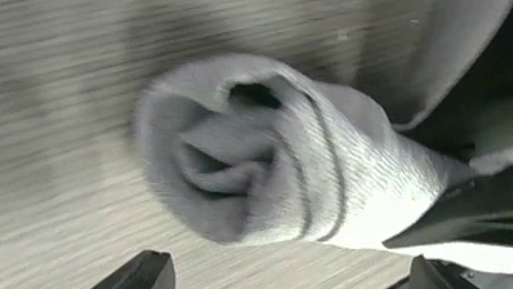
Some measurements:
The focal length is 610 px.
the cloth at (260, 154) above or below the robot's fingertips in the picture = above
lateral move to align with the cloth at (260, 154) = 8 millimetres left
